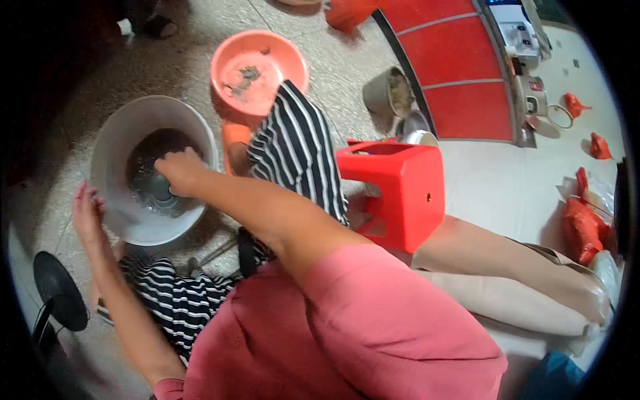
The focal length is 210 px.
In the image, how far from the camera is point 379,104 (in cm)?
103.0

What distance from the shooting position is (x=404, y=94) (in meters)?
0.947

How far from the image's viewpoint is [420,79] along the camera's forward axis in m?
1.106

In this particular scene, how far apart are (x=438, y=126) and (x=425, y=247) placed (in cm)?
114.0

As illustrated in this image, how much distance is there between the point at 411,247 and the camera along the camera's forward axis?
56.6 centimetres

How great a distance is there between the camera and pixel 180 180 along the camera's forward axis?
0.300 m

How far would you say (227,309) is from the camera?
0.211m

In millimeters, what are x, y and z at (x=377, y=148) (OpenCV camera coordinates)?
(223, -229, 736)

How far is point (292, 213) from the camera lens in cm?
22.6

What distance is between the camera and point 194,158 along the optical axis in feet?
1.073

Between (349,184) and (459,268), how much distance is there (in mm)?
675

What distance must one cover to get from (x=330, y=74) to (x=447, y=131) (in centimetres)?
103.5

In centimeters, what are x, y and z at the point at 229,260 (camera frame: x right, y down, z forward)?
(-34.6, 19.9, 72.3)

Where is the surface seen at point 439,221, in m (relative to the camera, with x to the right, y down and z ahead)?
(0.427, 0.043, 0.640)

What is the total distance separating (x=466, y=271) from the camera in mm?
462
